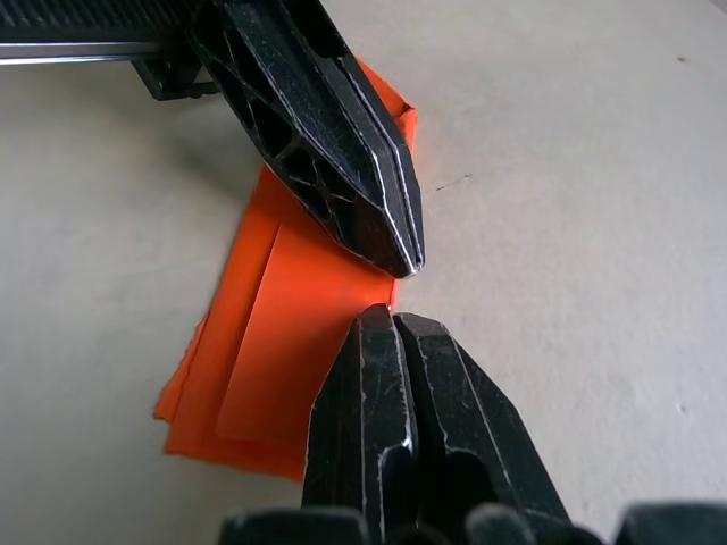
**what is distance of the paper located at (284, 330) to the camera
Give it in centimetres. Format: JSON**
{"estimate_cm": 10.2}

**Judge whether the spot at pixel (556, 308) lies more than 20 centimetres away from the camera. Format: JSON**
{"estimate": false}

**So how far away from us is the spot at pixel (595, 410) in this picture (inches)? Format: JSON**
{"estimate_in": 3.9}

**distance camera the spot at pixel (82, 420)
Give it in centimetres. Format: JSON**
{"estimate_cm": 8.9}

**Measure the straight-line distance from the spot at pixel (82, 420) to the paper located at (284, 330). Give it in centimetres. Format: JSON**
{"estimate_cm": 4.4}

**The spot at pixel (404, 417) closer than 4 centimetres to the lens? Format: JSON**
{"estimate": false}

